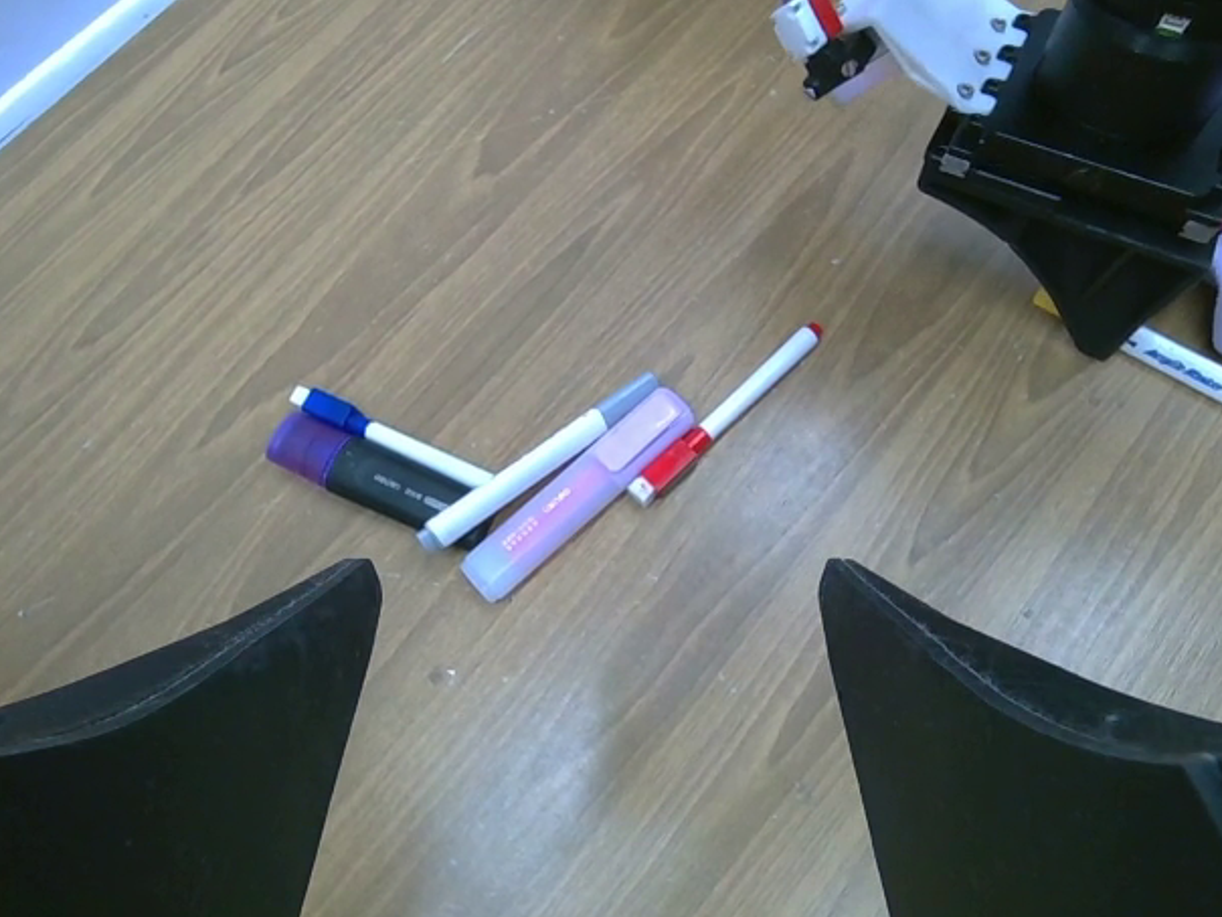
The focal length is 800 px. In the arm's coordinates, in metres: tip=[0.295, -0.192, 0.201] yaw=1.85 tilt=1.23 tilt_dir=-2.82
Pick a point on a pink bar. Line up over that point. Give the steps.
Pink bar: at (579, 496)
Spot straight below the gripper: (663, 681)
Error right in the picture ≈ -0.033 m
Error up in the picture ≈ 0.074 m
Picture right, in the arm's axes = (cos(yaw), sin(yaw)) = (cos(1.85), sin(1.85)) = (-0.276, 0.961)
Picture up, in the arm's axes = (-sin(yaw), cos(yaw)) = (-0.961, -0.276)
Move = error right * picture right + error up * picture up = -0.033 * (-0.276, 0.961) + 0.074 * (-0.961, -0.276) = (-0.062, -0.052) m
Target = tip + move = (0.295, -0.192) + (-0.062, -0.052) = (0.233, -0.244) m
Distance to move = sqrt((-0.062)^2 + (-0.052)^2) = 0.081 m
Lined up before moving (within 0.02 m)? 0.081 >= 0.02, so no
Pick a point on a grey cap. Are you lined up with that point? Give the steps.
Grey cap: at (628, 399)
Spot straight below the gripper: (663, 681)
Error right in the picture ≈ -0.012 m
Error up in the picture ≈ 0.118 m
Picture right, in the arm's axes = (cos(yaw), sin(yaw)) = (cos(1.85), sin(1.85)) = (-0.276, 0.961)
Picture up, in the arm's axes = (-sin(yaw), cos(yaw)) = (-0.961, -0.276)
Move = error right * picture right + error up * picture up = -0.012 * (-0.276, 0.961) + 0.118 * (-0.961, -0.276) = (-0.110, -0.044) m
Target = tip + move = (0.295, -0.192) + (-0.110, -0.044) = (0.185, -0.236) m
Distance to move = sqrt((-0.110)^2 + (-0.044)^2) = 0.118 m
Lined up (within 0.02 m)? 0.118 >= 0.02, so no
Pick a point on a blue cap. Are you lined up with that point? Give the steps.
Blue cap: at (334, 411)
Spot straight below the gripper: (663, 681)
Error right in the picture ≈ -0.145 m
Error up in the picture ≈ 0.118 m
Picture right, in the arm's axes = (cos(yaw), sin(yaw)) = (cos(1.85), sin(1.85)) = (-0.276, 0.961)
Picture up, in the arm's axes = (-sin(yaw), cos(yaw)) = (-0.961, -0.276)
Move = error right * picture right + error up * picture up = -0.145 * (-0.276, 0.961) + 0.118 * (-0.961, -0.276) = (-0.073, -0.172) m
Target = tip + move = (0.295, -0.192) + (-0.073, -0.172) = (0.222, -0.364) m
Distance to move = sqrt((-0.073)^2 + (-0.172)^2) = 0.187 m
Lined up (within 0.02 m)? 0.187 >= 0.02, so no
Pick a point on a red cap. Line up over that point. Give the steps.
Red cap: at (678, 460)
Spot straight below the gripper: (663, 681)
Error right in the picture ≈ 0.009 m
Error up in the picture ≈ 0.090 m
Picture right, in the arm's axes = (cos(yaw), sin(yaw)) = (cos(1.85), sin(1.85)) = (-0.276, 0.961)
Picture up, in the arm's axes = (-sin(yaw), cos(yaw)) = (-0.961, -0.276)
Move = error right * picture right + error up * picture up = 0.009 * (-0.276, 0.961) + 0.090 * (-0.961, -0.276) = (-0.089, -0.016) m
Target = tip + move = (0.295, -0.192) + (-0.089, -0.016) = (0.206, -0.208) m
Distance to move = sqrt((-0.089)^2 + (-0.016)^2) = 0.090 m
Lined up before moving (within 0.02 m)? 0.090 >= 0.02, so no
